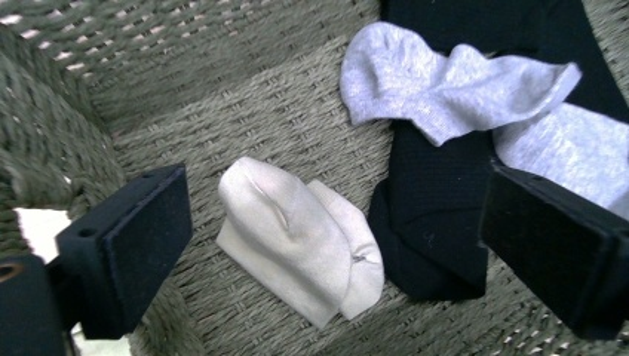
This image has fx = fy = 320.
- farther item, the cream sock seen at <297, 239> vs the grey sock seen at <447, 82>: The grey sock
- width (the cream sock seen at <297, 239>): 67mm
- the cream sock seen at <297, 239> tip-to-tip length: 104mm
